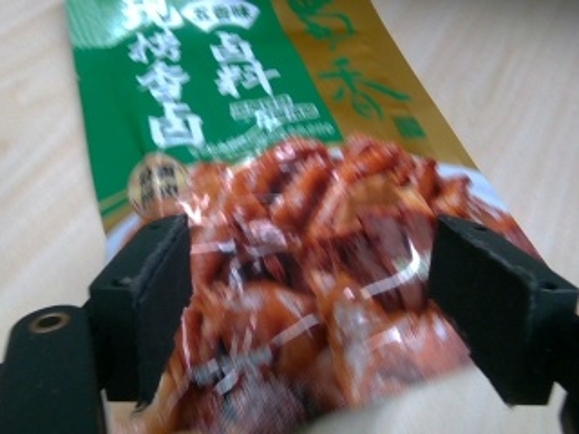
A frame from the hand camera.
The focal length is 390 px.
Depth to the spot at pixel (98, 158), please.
0.157 m.
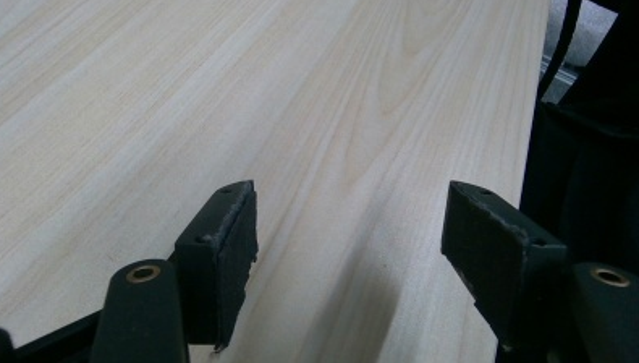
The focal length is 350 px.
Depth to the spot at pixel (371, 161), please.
0.143 m.
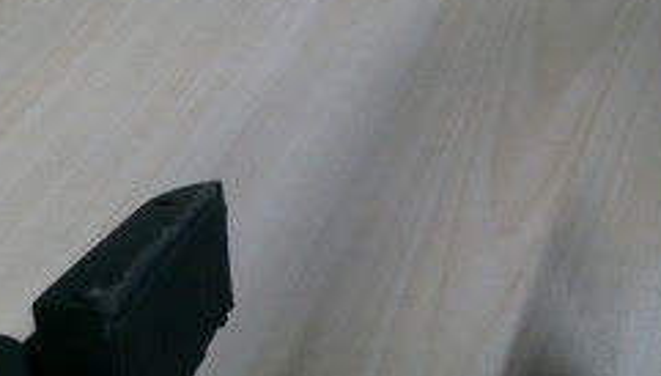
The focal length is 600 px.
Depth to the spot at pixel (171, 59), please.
0.161 m.
